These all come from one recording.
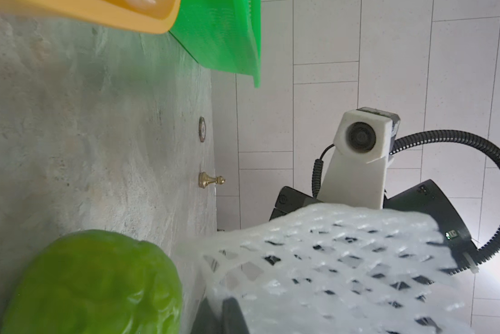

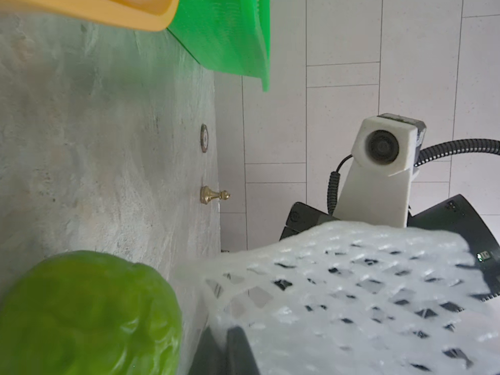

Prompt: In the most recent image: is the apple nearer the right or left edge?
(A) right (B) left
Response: (B)

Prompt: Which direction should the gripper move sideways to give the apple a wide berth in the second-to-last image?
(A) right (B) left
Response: (A)

